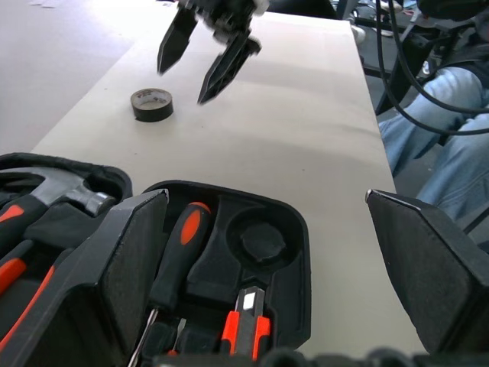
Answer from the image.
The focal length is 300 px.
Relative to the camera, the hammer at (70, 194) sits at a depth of 0.253 m.
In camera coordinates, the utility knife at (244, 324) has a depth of 0.191 m.
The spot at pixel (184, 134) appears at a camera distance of 0.353 m.
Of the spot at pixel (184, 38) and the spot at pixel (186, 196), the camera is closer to the spot at pixel (186, 196).
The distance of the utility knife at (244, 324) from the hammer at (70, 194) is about 0.178 m.
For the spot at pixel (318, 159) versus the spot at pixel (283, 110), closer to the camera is the spot at pixel (318, 159).
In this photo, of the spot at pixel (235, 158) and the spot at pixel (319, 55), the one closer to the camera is the spot at pixel (235, 158).
